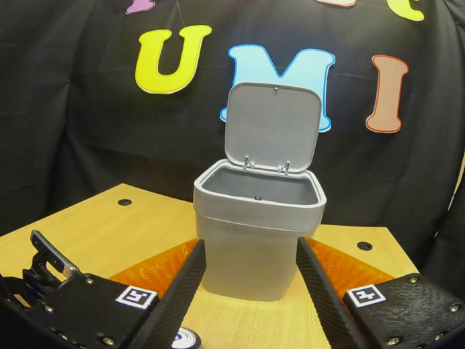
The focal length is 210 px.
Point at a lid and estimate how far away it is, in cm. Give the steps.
Location: (273, 111)
Opposite edges: (225, 121), (318, 132)
Size in pixels = sqrt((318 - 225)^2 + (132 - 121)^2) = 94 px
Physical size: about 18.4 cm
Distance = focal length * physical size / size in pixels = 210 * 18.4 / 94 = 41.1 cm
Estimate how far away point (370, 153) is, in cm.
63.6
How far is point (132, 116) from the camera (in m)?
0.717
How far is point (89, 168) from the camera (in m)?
0.805
